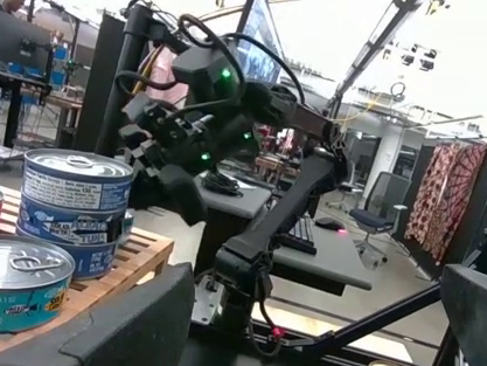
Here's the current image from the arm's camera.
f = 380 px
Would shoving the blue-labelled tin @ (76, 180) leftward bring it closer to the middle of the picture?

no

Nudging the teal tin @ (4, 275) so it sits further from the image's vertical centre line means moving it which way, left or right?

left

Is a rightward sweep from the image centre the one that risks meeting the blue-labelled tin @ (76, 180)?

no

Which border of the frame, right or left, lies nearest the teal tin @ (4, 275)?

left

